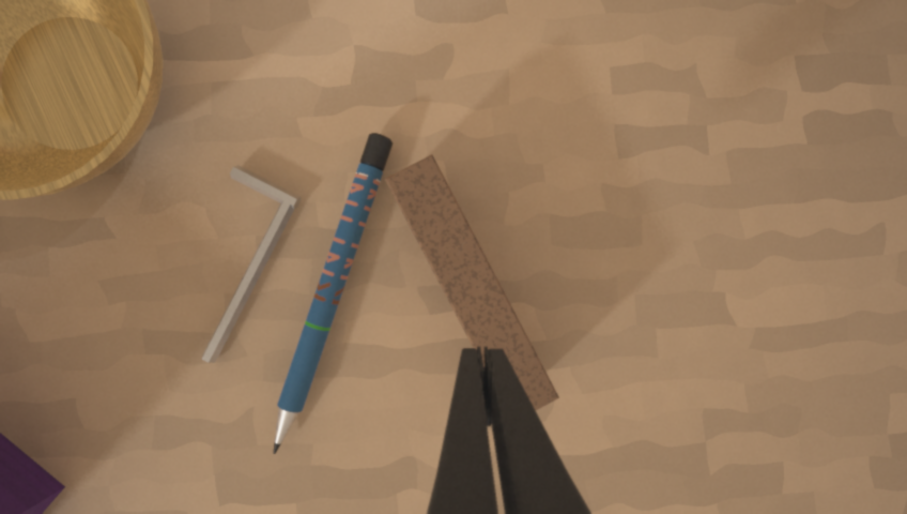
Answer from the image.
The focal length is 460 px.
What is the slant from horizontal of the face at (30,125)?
about 0 deg
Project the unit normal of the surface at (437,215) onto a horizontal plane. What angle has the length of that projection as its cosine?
about 90 deg
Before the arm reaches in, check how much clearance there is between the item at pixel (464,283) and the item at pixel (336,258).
about 0.6 cm
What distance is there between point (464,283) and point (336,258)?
about 5.6 cm
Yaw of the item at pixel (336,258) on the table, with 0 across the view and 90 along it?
about 71 deg
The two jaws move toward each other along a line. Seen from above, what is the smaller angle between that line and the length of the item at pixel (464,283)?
about 62 deg
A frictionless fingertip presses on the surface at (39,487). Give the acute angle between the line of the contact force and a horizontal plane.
about 0 deg
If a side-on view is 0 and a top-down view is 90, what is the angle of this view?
about 88 deg
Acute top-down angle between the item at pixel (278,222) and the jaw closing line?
about 63 deg
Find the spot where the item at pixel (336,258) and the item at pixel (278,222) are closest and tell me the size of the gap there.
about 2.0 cm
